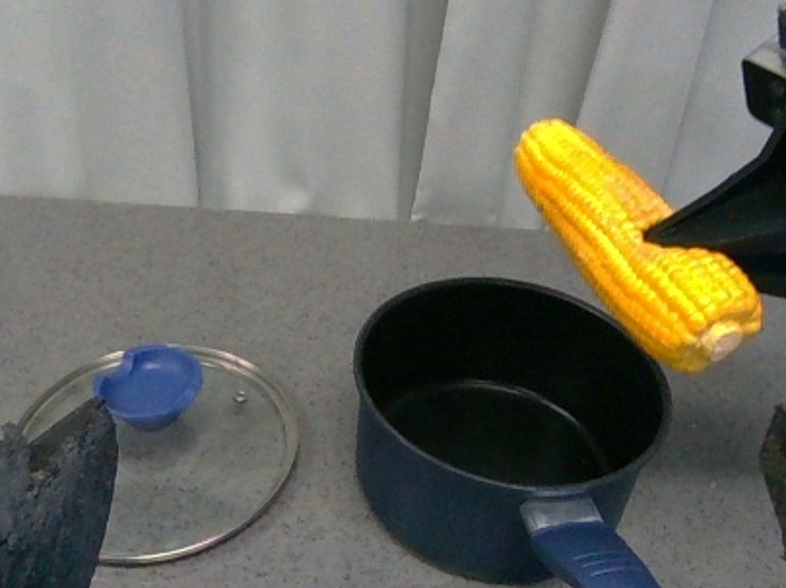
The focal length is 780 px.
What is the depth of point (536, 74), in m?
0.646
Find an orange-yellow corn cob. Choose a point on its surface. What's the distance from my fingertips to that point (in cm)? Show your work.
Where the fingertips would meet: pixel (430, 449), depth ≈ 10.2 cm
Orange-yellow corn cob: pixel (684, 301), depth ≈ 29.4 cm
Ahead = object depth - fingertip depth = 29.4 - 10.2 = 19.2 cm
Right of the fingertips ≈ 11.4 cm
Down from the fingertips ≈ -1.5 cm
Distance = √(ahead² + right² + down²) = √(19.2² + 11.4² + (-1.5)²) = 22.4 cm
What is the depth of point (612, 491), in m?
0.362
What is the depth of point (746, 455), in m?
0.494
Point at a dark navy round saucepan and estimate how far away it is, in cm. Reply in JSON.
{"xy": [515, 414], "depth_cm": 50.1}
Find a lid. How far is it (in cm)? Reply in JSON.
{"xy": [196, 478], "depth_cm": 44.9}
